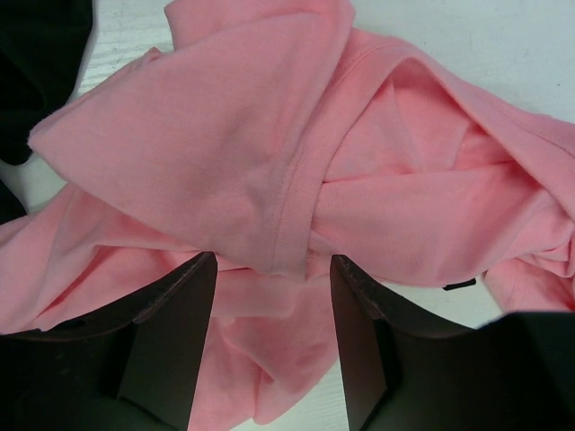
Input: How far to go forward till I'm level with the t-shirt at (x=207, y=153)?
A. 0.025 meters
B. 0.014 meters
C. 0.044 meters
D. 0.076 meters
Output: A
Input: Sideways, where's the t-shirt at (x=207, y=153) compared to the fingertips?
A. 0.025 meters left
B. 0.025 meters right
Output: A
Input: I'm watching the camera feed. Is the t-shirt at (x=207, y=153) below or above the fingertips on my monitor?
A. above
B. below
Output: A
